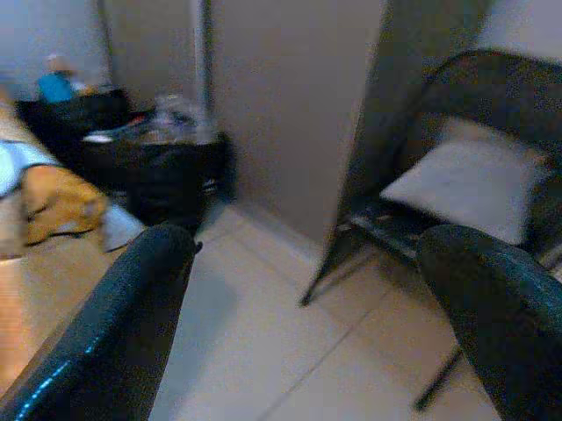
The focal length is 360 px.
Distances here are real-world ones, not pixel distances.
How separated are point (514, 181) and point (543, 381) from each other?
0.853 meters

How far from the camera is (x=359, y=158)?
877 mm

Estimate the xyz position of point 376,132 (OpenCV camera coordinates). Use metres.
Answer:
(0.233, -0.185, 0.864)

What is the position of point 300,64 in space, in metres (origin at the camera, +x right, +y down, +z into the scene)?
(0.051, -0.354, 0.875)

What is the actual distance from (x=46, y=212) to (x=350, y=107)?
24.74 inches

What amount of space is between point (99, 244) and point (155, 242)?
575mm

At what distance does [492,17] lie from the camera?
921 millimetres

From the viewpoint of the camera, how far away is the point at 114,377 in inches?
2.41

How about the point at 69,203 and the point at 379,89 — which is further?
the point at 379,89

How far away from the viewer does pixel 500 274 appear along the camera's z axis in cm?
7.1

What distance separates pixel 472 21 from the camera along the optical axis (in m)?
0.897

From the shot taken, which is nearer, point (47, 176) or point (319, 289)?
point (47, 176)

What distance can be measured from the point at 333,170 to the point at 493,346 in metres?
0.869

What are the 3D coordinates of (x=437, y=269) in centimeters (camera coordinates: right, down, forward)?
(4.1, 1.6, 9.3)

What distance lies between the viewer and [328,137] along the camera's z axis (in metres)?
0.897

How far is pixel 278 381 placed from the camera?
826 millimetres

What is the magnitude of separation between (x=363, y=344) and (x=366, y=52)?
686 mm

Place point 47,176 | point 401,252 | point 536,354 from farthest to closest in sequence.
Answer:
point 401,252
point 47,176
point 536,354

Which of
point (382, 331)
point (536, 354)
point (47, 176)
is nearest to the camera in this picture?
point (536, 354)

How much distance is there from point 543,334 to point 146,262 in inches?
3.03

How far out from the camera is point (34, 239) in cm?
48.4

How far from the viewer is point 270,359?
86.5cm

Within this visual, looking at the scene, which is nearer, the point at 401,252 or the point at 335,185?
the point at 401,252
